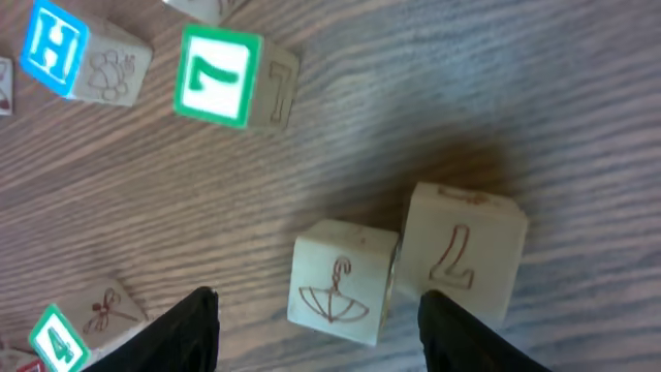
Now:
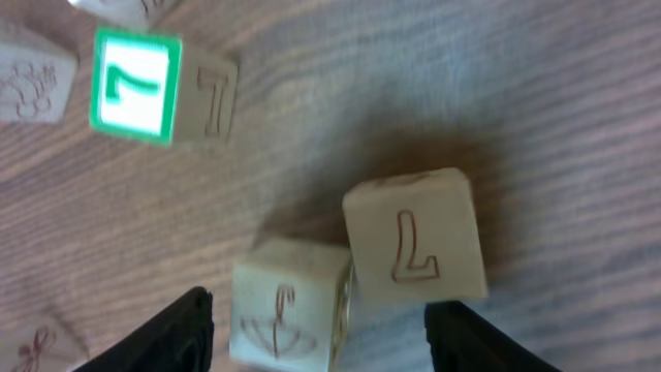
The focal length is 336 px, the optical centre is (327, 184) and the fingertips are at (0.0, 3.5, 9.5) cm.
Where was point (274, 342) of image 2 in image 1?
[329, 309]
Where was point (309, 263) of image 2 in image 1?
[362, 242]
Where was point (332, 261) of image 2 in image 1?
[383, 242]
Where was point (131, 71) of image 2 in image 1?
[213, 64]
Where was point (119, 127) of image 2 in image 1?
[200, 113]
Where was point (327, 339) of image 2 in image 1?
[378, 308]
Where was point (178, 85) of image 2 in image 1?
[255, 78]
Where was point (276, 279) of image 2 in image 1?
[333, 253]
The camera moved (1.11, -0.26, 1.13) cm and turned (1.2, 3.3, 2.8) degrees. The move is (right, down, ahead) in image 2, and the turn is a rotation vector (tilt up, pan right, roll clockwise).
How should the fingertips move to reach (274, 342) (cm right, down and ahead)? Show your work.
Same point in image 1: (329, 309)
Lens distortion: small
Without the rotation = (329, 309) rotated by (-1.2, -3.3, -2.8) degrees = (316, 317)
Disparity in x = 316 - 274 = 42 px
Pixels from centre = 316 - 327 = -11 px
Depth = (focal length × move right - pixels from centre × move ahead) / disparity = (336 × 1.11 - (-11) × 1.13) / 42 = (372.96 - (-12.43)) / 42 = 385.39 / 42 = 9.2 cm
Right of the camera = (x - centre x) × depth / focal length = (274 - 327) × 9.2 / 336 = -1.5 cm
Down from the camera = (y - centre y) × depth / focal length = (342 - 184) × 9.2 / 336 = 4.3 cm
From the fingertips = (right, down, depth) - fingertips = (-1.5, 4.3, 9.2) - (0.0, 3.5, 9.5) = (-1.5, 0.8, -0.3) cm
Between the fingers? yes
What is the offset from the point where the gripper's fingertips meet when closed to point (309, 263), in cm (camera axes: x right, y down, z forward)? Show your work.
Same point in image 1: (362, 242)
Lens distortion: small
Without the rotation = (362, 242) rotated by (-1.2, -3.3, -2.8) degrees = (346, 248)
Disparity in x = 346 - 309 = 37 px
Pixels from centre = 346 - 327 = 19 px
Depth = (focal length × move right - pixels from centre × move ahead) / disparity = (336 × 1.11 - 19 × 1.13) / 37 = (372.96 - 21.47) / 37 = 351.49 / 37 = 9.5 cm
Right of the camera = (x - centre x) × depth / focal length = (309 - 327) × 9.5 / 336 = -0.5 cm
Down from the camera = (y - centre y) × depth / focal length = (263 - 184) × 9.5 / 336 = 2.2 cm
From the fingertips = (right, down, depth) - fingertips = (-0.5, 2.2, 9.5) - (0.0, 3.5, 9.5) = (-0.5, -1.3, 0.0) cm
Between the fingers? maybe
